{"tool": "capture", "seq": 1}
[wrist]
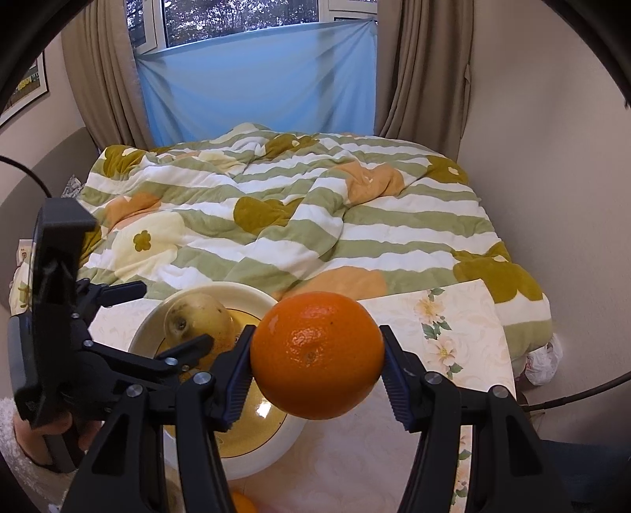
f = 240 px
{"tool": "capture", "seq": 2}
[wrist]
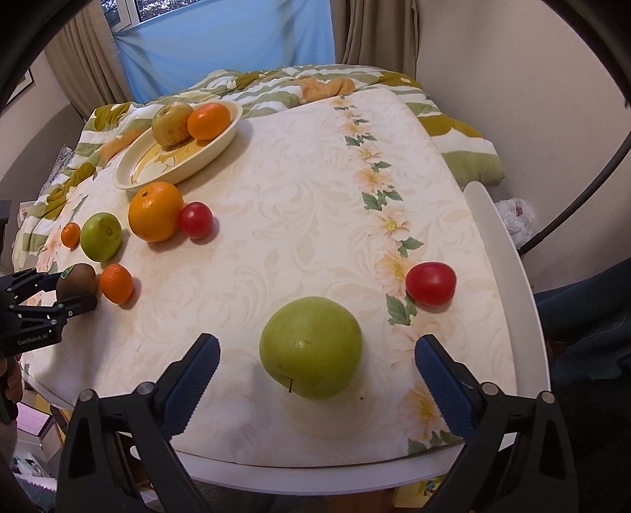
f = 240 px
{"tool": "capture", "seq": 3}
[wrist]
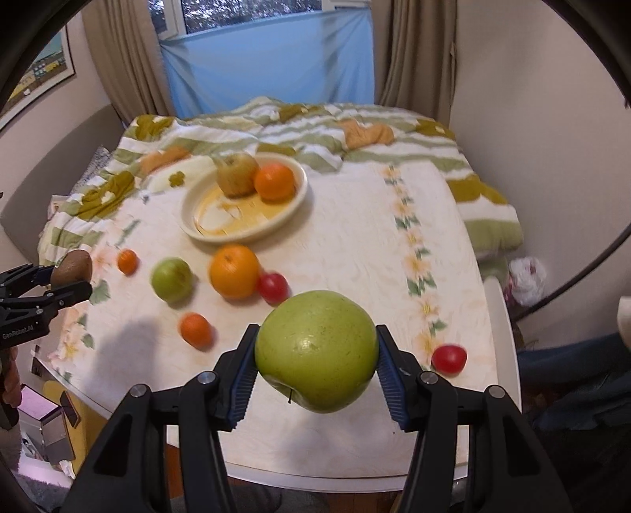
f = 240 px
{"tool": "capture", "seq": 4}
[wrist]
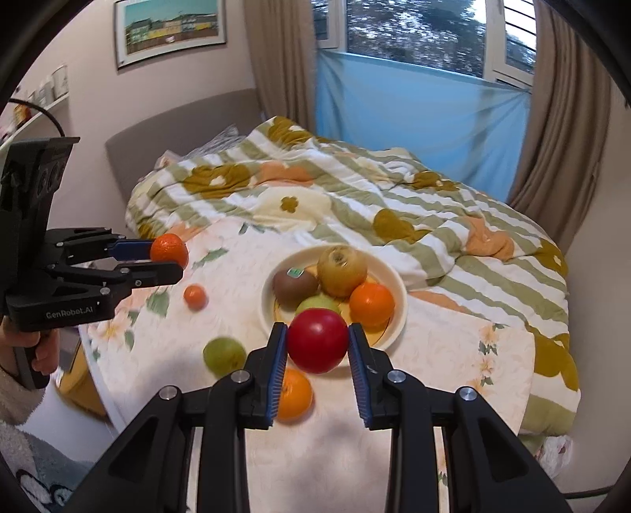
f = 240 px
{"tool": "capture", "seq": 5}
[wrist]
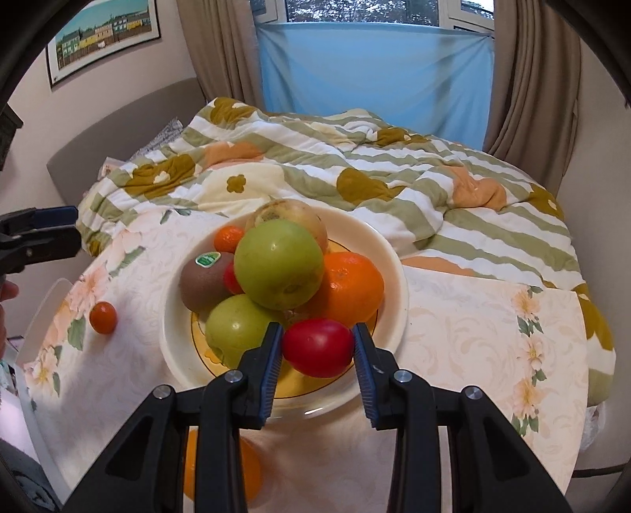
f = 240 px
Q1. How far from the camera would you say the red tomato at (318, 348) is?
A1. Approximately 10.3 cm

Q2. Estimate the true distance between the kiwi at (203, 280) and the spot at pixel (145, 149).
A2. Approximately 129.1 cm

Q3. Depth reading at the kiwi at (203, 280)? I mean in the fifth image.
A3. Approximately 17.4 cm

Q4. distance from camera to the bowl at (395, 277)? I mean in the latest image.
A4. Approximately 17.5 cm

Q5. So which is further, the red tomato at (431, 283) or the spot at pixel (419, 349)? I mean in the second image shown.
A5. The red tomato at (431, 283)

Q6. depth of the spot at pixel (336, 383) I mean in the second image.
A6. Approximately 10.6 cm

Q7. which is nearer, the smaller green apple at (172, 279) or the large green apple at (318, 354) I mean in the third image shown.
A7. The large green apple

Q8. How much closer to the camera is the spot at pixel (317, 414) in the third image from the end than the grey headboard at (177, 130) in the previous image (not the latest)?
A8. 86.2 cm

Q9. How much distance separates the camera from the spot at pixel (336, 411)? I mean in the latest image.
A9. Approximately 14.6 cm

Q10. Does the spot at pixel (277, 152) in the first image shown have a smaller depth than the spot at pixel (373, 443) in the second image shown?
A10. No

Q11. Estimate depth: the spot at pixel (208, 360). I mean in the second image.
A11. Approximately 9.7 cm

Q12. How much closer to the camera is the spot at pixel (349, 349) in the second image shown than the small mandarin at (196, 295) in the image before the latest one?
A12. 22.3 cm

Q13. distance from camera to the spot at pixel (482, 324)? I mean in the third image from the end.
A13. Approximately 21.3 cm

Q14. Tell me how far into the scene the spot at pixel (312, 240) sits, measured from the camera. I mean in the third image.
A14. Approximately 30.6 cm

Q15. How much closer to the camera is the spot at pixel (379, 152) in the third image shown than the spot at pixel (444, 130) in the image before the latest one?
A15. 29.8 cm

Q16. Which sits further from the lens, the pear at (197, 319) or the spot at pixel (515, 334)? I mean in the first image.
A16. The spot at pixel (515, 334)

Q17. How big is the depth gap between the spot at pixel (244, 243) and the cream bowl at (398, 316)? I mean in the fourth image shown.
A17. Approximately 15.2 cm

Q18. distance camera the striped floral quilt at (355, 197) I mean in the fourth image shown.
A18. Approximately 85.4 cm

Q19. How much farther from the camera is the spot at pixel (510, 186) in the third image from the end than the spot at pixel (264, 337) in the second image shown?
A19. 52.5 cm

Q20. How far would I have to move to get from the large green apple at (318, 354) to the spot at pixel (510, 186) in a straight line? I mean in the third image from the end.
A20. Approximately 97.4 cm

